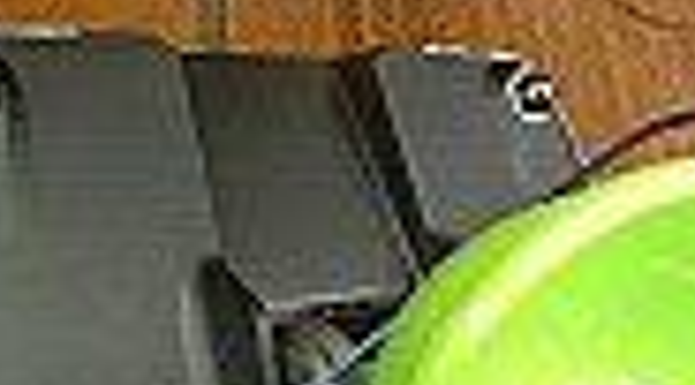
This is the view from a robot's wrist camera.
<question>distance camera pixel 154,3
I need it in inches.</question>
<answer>around 33.4 in</answer>
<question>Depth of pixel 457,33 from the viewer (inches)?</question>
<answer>around 45.3 in</answer>
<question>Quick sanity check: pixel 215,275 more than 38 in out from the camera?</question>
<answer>no</answer>
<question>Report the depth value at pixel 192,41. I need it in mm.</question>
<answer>around 870 mm</answer>
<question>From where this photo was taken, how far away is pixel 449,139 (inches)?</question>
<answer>around 25.9 in</answer>
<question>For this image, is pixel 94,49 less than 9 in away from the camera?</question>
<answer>no</answer>
